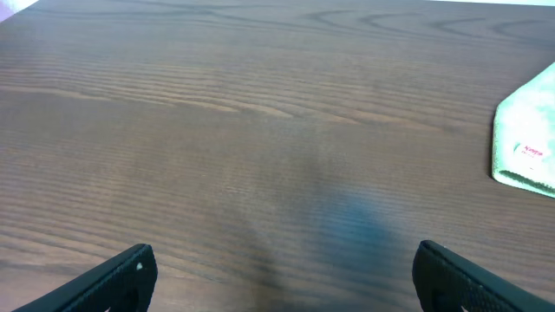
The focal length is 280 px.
Q1. Figure out the distance from the fingertips to the cloth seen at (523,167). Use cm. Tell me briefly.
A1. 28.5 cm.

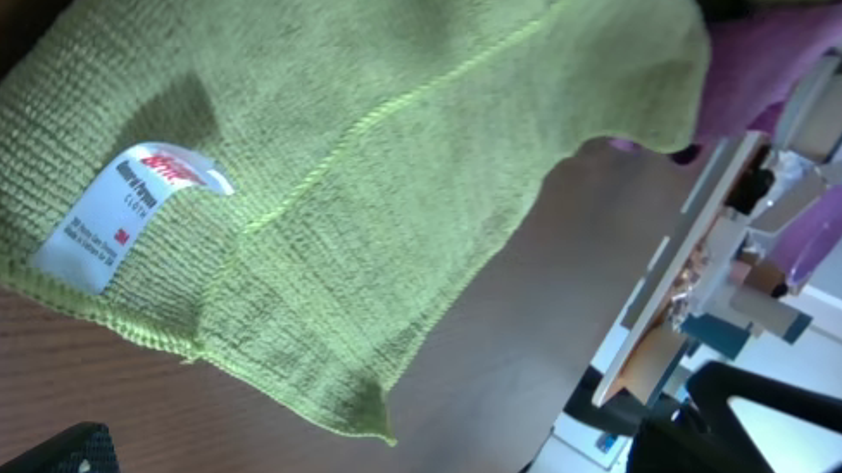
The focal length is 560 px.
Q2. Figure out the distance from the fingertips to the cloth seen at (385,71). Use cm. Tell me briefly.
A2. 9.6 cm.

